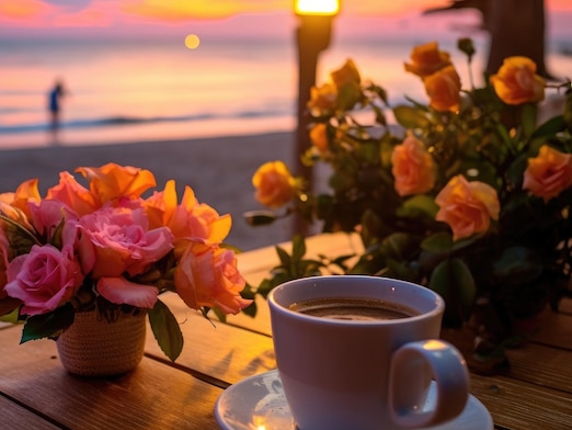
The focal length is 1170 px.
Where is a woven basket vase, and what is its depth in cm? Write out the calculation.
Position in the image: (102, 344)
Edges: (58, 352), (145, 336)
Apparent span = sqrt((145 - 58)^2 + (352 - 336)^2) = 88 px
Real span: about 6.0 cm
Depth = focal length * real span / apparent span = 1170 * 6.0 / 88 = 79.8 cm
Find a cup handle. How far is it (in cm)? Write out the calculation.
Position in the image: (419, 382)
Edges: (410, 428), (443, 341)
Apparent span = sqrt((443 - 410)^2 + (428 - 341)^2) = 93 px
Real span: about 5.0 cm
Depth = focal length * real span / apparent span = 1170 * 5.0 / 93 = 62.9 cm
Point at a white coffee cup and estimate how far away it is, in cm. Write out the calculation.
Position in the image: (364, 363)
Edges: (272, 326), (465, 403)
Apparent span = sqrt((465 - 272)^2 + (403 - 326)^2) = 208 px
Real span: about 11.4 cm
Depth = focal length * real span / apparent span = 1170 * 11.4 / 208 = 64.1 cm
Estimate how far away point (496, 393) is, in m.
0.78
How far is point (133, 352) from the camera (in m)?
0.81
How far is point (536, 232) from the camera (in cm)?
96.6
